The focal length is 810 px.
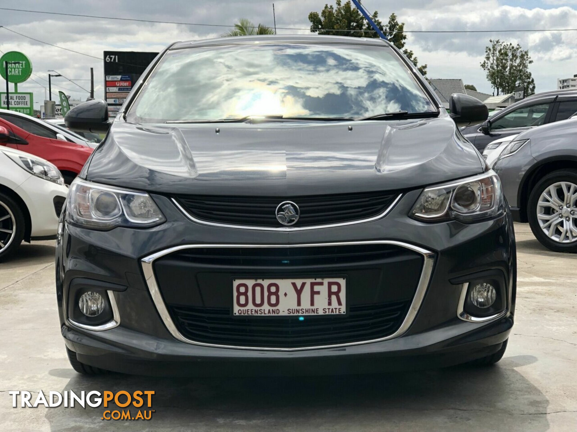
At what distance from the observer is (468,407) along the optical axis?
126 inches

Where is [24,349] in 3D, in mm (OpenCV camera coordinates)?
(-1359, 688, 4145)

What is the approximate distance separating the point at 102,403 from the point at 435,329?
140cm

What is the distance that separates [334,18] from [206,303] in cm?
4346

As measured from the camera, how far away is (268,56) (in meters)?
4.42

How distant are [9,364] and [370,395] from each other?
1.75 m

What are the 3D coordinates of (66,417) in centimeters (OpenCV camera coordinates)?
(-87, 79, 315)

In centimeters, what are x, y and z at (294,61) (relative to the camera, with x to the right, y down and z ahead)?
(3, -84, 438)

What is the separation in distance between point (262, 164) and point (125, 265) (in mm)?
639

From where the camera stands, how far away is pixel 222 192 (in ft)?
9.59

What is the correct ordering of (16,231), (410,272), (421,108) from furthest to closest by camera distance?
(16,231)
(421,108)
(410,272)

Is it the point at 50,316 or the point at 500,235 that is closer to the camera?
the point at 500,235

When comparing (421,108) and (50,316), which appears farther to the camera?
(50,316)

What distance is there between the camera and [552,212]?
25.3 feet

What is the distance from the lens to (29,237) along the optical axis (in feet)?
24.3

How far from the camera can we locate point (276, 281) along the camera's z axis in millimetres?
2846

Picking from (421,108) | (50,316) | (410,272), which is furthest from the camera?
(50,316)

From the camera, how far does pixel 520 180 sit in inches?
307

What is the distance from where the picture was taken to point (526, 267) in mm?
6730

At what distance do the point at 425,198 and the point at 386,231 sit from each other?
0.81ft

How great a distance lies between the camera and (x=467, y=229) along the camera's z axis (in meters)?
3.01

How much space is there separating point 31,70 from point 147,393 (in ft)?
55.8

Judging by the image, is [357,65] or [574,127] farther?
[574,127]
